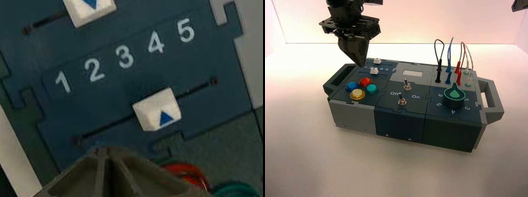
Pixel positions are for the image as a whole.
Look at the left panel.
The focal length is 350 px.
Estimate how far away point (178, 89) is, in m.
0.164
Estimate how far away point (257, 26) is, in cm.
16.0
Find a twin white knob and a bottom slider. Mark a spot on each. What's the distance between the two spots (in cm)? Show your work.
Twin white knob: pixel (88, 2), depth ≈ 13.6 cm
Bottom slider: pixel (156, 113), depth ≈ 15.2 cm
Offset in the image plane ≈ 5.3 cm
Depth offset = 15.2 - 13.6 = 1.6 cm
Total distance = √(offset in the image plane² + depth offset²) = √(5.3² + 1.6²) = 5.5 cm
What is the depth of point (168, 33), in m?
0.157
